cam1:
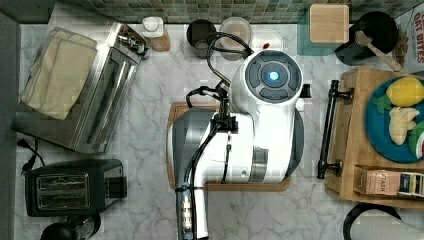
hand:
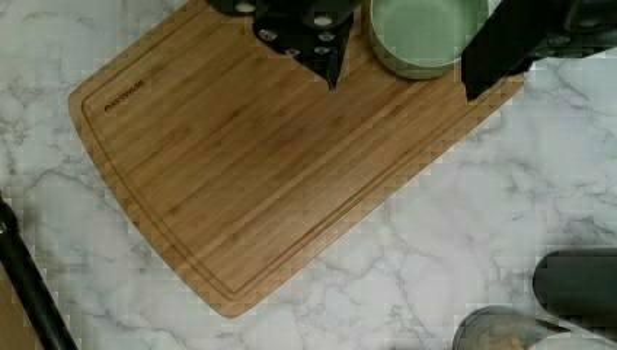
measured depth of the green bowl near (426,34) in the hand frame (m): 0.459
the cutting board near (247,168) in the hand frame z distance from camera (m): 0.461
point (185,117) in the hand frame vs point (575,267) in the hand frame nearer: point (575,267) in the hand frame
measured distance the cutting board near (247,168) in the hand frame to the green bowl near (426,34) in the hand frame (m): 0.227
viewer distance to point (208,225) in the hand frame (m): 0.455
